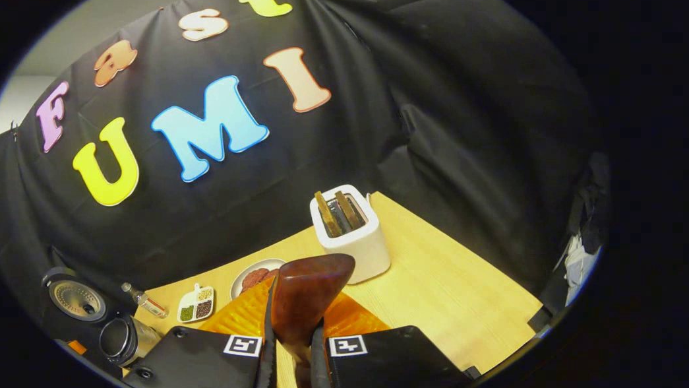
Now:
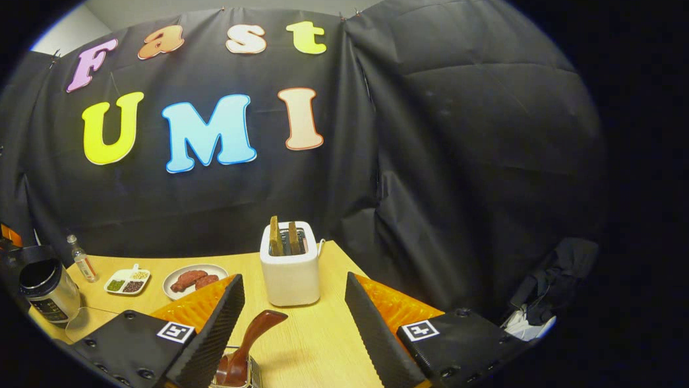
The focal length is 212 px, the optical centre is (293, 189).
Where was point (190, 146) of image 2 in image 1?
[197, 147]
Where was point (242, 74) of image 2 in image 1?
[216, 57]
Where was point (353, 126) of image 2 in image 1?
[353, 72]
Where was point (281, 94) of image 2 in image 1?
[267, 62]
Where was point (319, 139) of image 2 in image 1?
[325, 93]
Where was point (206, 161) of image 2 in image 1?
[219, 157]
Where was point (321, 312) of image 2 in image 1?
[397, 277]
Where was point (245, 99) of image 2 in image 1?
[232, 80]
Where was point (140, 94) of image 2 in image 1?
[119, 120]
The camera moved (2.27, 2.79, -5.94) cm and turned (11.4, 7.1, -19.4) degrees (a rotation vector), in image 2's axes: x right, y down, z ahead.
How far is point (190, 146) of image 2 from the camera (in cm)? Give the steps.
Match in image 1: (197, 147)
Lens distortion: too large to triangulate
Depth by eye: about 72.8 cm
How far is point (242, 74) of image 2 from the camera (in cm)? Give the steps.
Match in image 1: (216, 57)
Lens distortion: too large to triangulate
Depth by eye: about 75.9 cm
